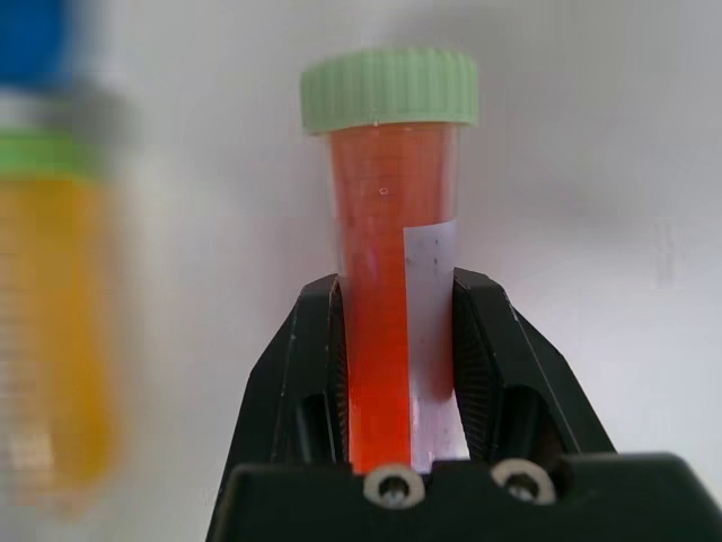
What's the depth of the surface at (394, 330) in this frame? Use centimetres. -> approx. 8.4 centimetres
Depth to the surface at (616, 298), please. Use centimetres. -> approx. 11.7 centimetres
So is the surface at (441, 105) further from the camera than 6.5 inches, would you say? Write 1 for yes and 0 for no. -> 0
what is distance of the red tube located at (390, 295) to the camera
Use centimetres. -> approx. 8.2 centimetres
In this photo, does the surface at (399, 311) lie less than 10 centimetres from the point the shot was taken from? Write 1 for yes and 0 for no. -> 1
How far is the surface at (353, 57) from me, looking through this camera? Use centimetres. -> approx. 7.2 centimetres
